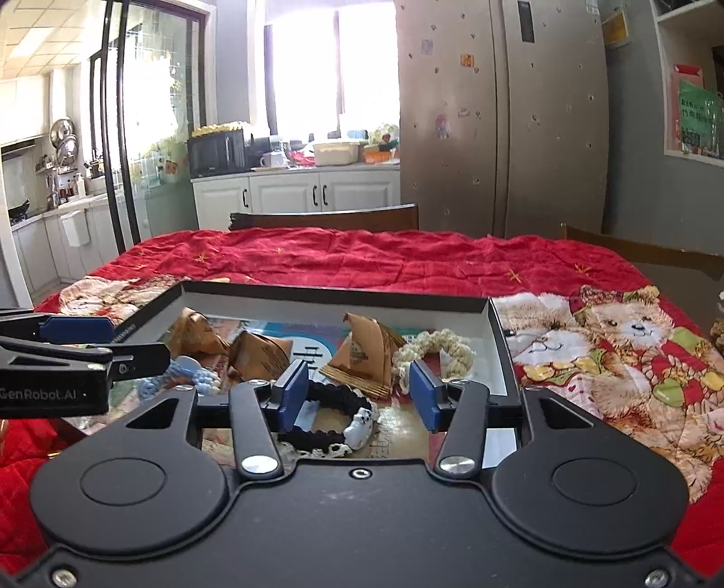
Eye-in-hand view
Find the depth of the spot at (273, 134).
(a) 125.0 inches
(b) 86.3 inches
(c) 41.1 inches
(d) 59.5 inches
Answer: b
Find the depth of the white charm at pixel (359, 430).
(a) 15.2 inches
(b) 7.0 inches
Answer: b
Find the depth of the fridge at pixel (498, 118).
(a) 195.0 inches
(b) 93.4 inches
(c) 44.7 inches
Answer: c
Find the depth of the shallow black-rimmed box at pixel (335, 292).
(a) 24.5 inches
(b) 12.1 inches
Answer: b
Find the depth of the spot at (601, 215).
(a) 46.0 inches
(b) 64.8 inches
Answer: a
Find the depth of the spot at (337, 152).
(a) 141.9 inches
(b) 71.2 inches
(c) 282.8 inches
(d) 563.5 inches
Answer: b
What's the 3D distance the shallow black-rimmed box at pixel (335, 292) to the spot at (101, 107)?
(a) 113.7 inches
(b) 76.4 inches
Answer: b
